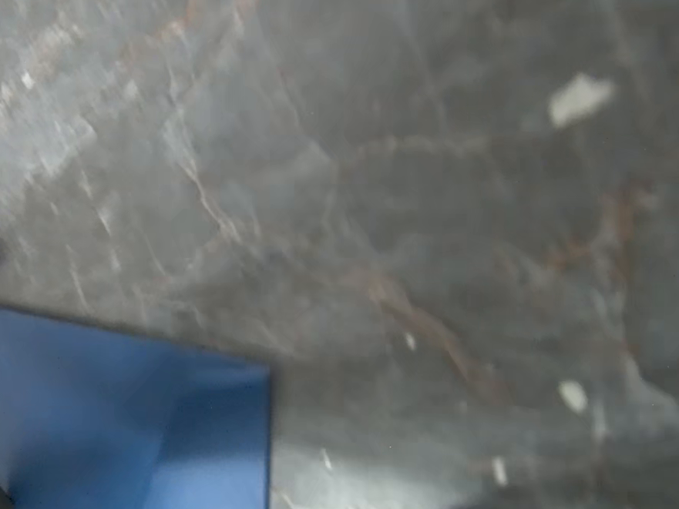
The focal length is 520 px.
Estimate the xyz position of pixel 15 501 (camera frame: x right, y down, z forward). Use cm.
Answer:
(-10.1, 7.2, 13.9)

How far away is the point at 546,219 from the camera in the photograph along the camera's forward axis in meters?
0.082

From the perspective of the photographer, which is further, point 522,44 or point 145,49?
point 145,49

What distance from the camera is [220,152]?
10.1 centimetres

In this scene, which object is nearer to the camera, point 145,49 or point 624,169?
point 624,169

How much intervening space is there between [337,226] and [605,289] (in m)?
0.039

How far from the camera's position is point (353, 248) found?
0.304ft

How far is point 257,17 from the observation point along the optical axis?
9.5 cm

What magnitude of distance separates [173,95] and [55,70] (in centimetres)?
3.7

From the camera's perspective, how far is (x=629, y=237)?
0.260 feet

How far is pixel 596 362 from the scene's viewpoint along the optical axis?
0.267ft

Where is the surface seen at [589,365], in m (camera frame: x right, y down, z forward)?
(0.033, 0.015, 0.082)

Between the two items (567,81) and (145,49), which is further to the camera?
(145,49)

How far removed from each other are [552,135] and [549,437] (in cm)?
4.1

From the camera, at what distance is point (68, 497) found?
0.421 ft

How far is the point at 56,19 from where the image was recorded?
0.372ft

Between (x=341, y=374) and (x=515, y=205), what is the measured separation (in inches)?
1.50

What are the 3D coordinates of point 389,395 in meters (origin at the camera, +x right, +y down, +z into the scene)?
(0.008, 0.023, 0.093)

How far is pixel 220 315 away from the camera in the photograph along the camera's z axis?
0.104m

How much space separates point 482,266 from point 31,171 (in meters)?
0.108

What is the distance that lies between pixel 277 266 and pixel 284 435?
32 millimetres
